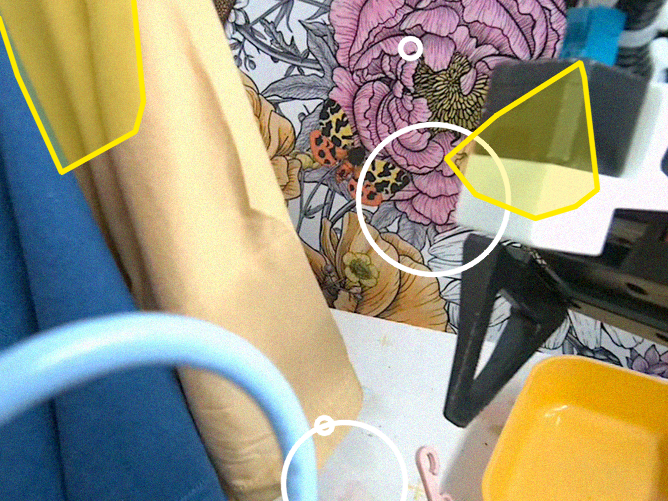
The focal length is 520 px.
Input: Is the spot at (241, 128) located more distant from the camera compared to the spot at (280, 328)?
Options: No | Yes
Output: No
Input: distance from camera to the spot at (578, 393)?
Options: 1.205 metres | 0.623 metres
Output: 0.623 metres
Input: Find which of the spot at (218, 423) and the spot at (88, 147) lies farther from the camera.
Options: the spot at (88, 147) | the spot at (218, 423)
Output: the spot at (218, 423)
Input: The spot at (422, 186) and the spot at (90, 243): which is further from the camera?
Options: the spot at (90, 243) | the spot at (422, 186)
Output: the spot at (422, 186)
